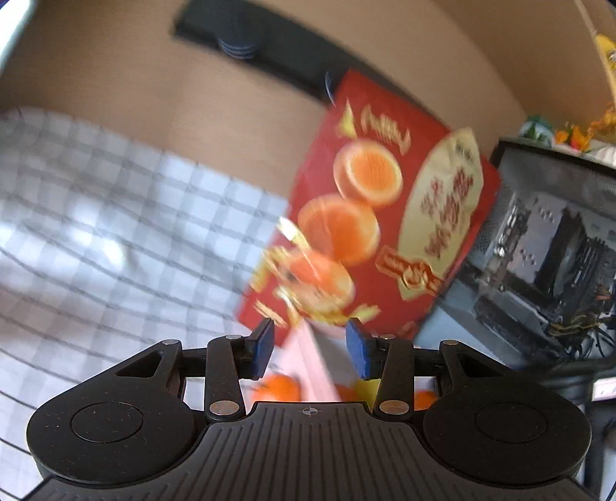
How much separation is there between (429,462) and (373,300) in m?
0.309

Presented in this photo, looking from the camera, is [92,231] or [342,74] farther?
[342,74]

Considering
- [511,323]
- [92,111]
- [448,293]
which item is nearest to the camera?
[92,111]

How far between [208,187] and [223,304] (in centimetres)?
15.1

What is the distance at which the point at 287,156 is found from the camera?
1.199ft

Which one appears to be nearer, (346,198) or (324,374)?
(324,374)

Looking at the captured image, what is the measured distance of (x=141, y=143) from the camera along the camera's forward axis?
0.298 metres

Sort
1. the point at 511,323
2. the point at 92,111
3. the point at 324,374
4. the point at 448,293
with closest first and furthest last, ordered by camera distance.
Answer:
the point at 324,374 < the point at 92,111 < the point at 511,323 < the point at 448,293

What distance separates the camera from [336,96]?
297mm

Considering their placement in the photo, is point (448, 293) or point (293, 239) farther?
point (448, 293)

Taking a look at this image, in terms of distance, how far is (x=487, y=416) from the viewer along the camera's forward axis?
5.0 cm

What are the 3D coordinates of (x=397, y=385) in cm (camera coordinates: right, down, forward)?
(2.4, 3.5, 6.9)

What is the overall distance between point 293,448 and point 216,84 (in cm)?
37.2

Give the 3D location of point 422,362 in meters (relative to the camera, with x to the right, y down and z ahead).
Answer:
(0.039, 0.037, 0.089)

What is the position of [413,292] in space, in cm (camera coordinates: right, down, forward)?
(13.6, 4.9, 35.5)

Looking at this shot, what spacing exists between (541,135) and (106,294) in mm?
666

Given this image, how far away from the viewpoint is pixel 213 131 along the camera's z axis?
1.066ft

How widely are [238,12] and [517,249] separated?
486 millimetres

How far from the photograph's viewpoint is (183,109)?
0.987ft

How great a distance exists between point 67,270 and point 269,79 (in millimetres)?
329

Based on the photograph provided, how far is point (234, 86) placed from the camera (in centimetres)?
30.9

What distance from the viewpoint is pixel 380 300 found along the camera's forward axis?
0.347 metres

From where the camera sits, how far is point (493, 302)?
394 mm
